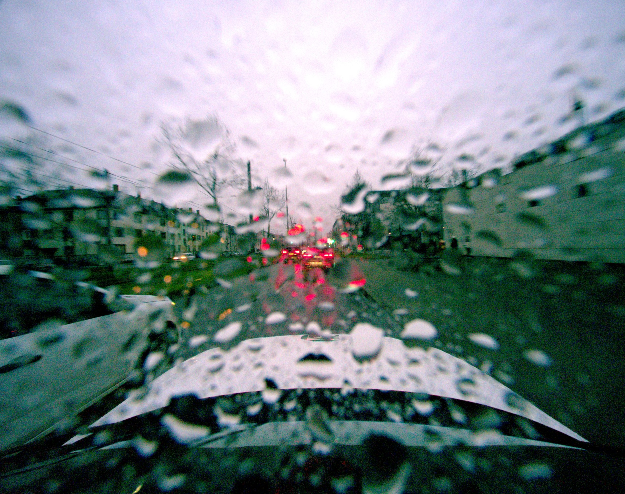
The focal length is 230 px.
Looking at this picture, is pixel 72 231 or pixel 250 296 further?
pixel 72 231

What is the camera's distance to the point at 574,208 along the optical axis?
1135cm

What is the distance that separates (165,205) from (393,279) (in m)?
27.5

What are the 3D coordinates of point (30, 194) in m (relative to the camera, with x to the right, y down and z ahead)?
(-16.90, -3.01, 13.80)

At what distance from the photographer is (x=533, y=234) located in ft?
44.6

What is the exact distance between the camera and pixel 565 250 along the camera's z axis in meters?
11.8

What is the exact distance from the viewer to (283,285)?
938cm

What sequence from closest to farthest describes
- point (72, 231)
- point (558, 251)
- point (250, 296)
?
point (250, 296) < point (558, 251) < point (72, 231)

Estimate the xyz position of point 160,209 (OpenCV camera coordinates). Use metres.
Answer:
(-17.57, -4.03, 26.28)

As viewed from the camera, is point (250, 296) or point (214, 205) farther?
point (214, 205)

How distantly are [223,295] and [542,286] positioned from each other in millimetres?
9327

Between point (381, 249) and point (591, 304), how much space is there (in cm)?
5658

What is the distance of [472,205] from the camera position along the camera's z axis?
18.9 meters

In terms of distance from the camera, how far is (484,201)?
17516 millimetres

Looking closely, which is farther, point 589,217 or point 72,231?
point 72,231

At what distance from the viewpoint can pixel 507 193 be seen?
15367 mm

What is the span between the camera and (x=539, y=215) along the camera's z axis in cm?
1320

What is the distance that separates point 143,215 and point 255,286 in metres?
54.3

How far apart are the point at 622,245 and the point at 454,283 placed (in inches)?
322

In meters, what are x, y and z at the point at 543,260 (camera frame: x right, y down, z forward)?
(12.56, 0.82, 12.99)

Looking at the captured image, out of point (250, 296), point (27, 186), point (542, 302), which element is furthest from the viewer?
point (27, 186)

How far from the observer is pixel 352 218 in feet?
120

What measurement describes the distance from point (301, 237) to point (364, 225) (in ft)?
67.3
